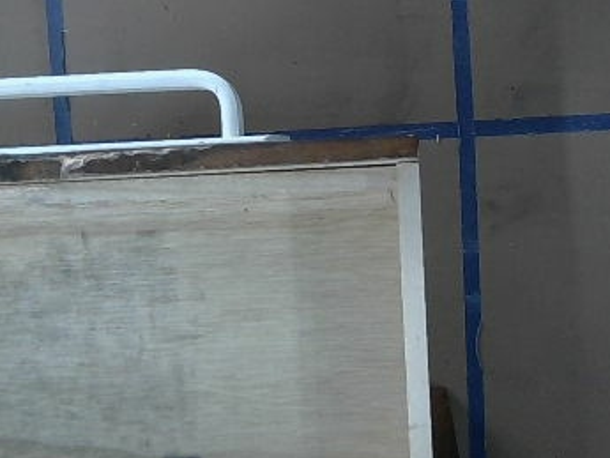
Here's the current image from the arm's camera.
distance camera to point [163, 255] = 0.395 metres.
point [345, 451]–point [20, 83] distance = 0.219 metres.
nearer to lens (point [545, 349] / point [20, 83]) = Point [20, 83].
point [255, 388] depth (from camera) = 0.394 metres.
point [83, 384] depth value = 0.403 metres.
